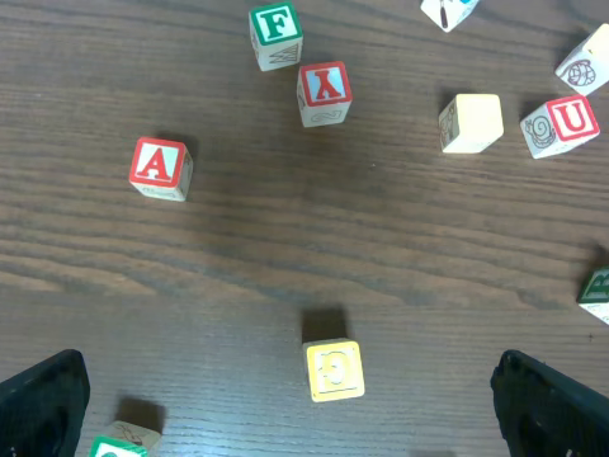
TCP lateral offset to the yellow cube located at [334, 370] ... 27 millimetres to the right
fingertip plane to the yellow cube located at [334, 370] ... 103 millimetres
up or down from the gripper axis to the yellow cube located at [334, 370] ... down
